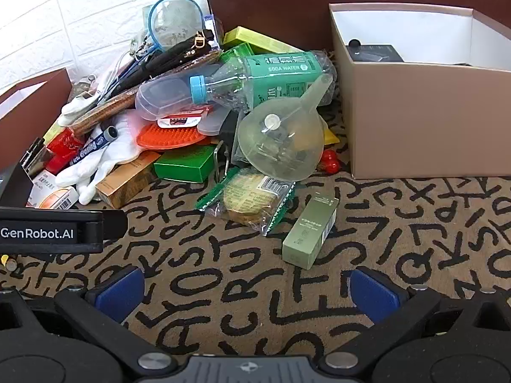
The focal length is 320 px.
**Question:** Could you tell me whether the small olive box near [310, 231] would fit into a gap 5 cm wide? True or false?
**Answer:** true

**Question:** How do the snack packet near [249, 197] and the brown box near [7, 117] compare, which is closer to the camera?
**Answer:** the snack packet

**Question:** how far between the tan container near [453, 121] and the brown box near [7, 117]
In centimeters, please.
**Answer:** 62.1 cm

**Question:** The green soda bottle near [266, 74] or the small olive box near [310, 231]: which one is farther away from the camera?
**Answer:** the green soda bottle

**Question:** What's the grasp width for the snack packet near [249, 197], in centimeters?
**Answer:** 6.0 cm

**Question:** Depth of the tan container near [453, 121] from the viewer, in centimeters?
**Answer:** 23.3 cm

